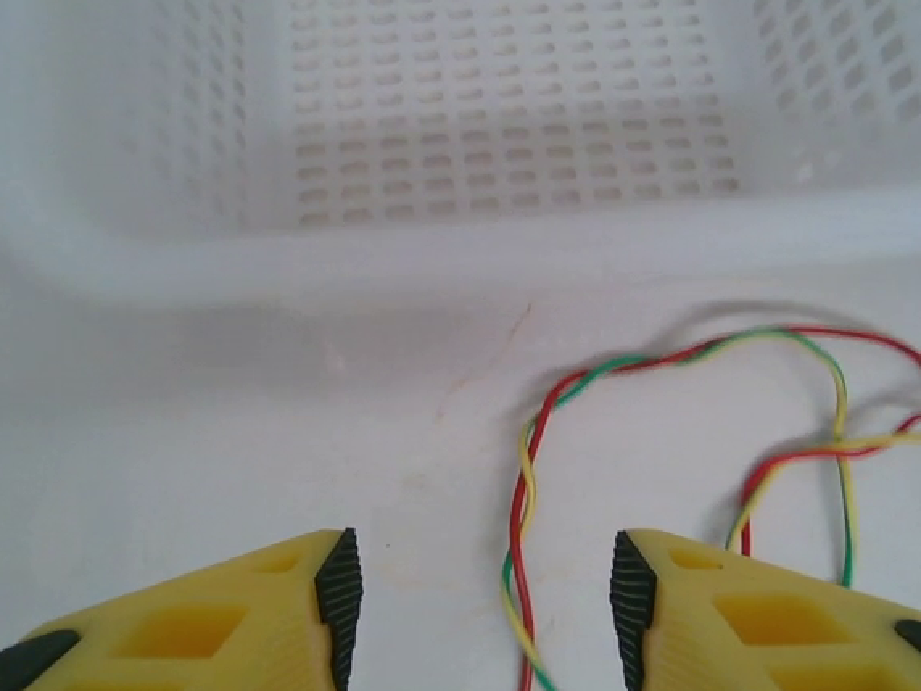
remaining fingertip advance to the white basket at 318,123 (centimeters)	18.2
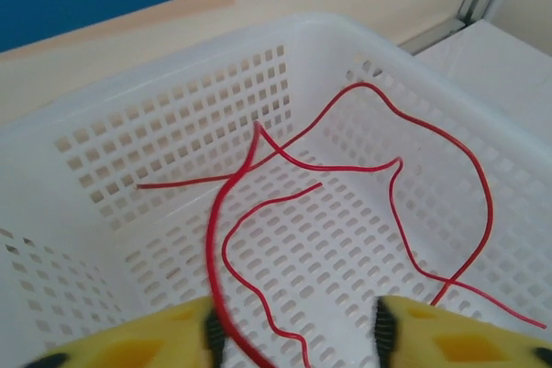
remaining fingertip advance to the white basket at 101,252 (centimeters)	12.2
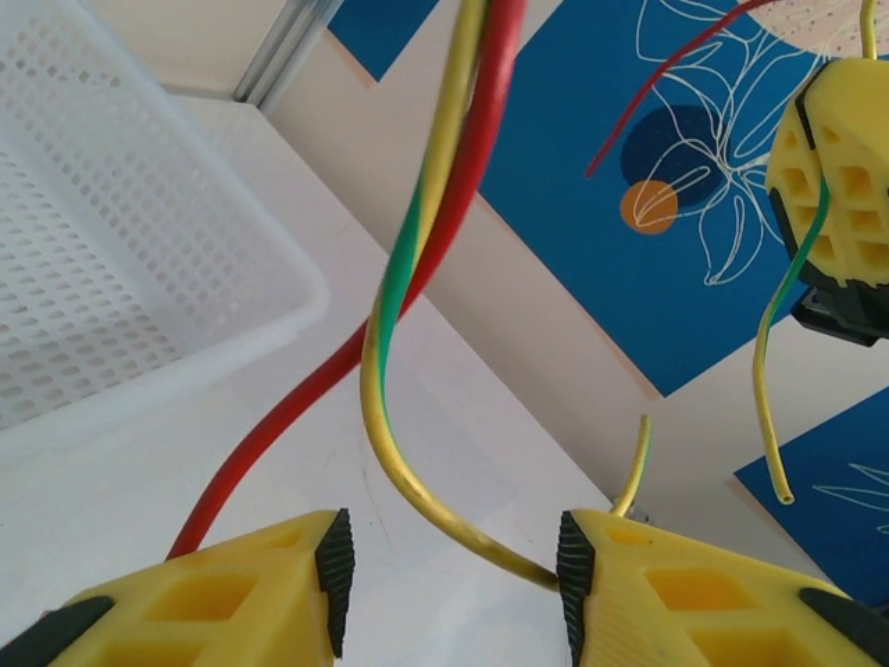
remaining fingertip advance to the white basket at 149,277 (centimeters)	28.9
